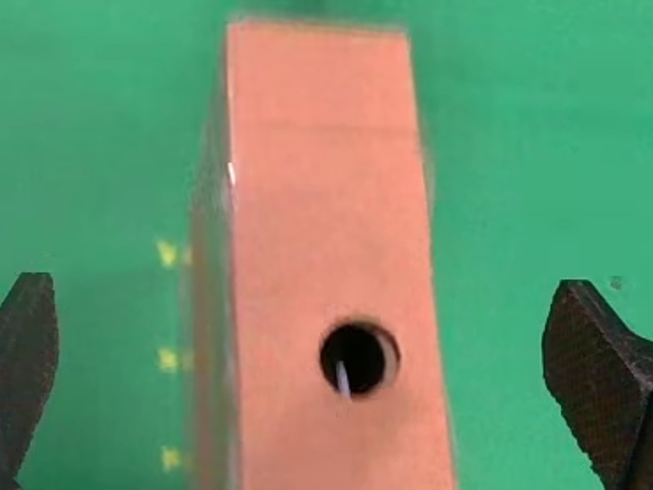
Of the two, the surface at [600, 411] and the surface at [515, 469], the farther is the surface at [515, 469].
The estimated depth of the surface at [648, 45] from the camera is 52.1 cm.
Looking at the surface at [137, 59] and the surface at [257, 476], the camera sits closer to the surface at [257, 476].
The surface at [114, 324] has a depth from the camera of 40.1 cm.
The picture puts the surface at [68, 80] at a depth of 43.5 cm.
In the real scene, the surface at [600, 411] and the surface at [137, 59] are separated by 37.5 cm, point to point.
